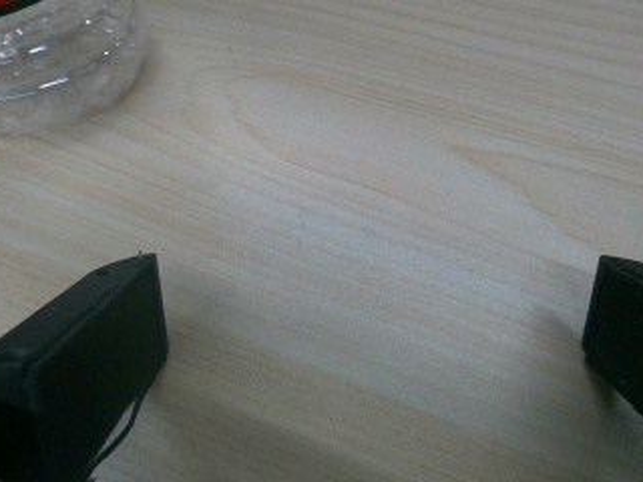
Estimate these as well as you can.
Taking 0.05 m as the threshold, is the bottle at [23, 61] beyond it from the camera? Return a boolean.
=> True
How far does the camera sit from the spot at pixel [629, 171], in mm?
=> 116 mm
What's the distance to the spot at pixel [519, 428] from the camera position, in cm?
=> 8.8 cm
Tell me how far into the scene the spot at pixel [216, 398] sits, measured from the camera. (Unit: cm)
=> 9.2 cm
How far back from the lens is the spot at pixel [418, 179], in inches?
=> 4.6 in
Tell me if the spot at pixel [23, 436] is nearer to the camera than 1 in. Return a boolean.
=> False
